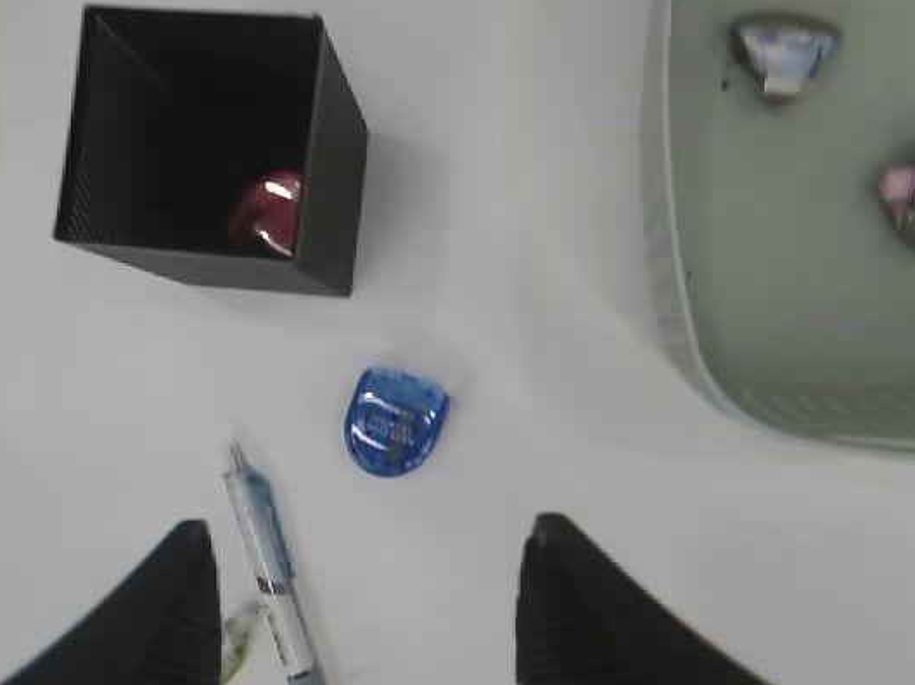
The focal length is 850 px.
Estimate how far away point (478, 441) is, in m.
0.334
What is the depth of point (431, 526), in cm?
33.6
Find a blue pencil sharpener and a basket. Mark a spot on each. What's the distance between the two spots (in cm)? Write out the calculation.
Blue pencil sharpener: pixel (395, 424), depth ≈ 32.4 cm
Basket: pixel (665, 241), depth ≈ 25.1 cm
Difference in the image plane ≈ 9.8 cm
Depth difference = 32.4 - 25.1 = 7.3 cm
Straight-line distance = sqrt(difference in the image plane^2 + depth difference^2) = sqrt(9.8^2 + 7.3^2) = 12.2 cm
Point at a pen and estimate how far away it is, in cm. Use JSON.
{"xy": [279, 620], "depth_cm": 33.4}
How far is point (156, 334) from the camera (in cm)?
35.4
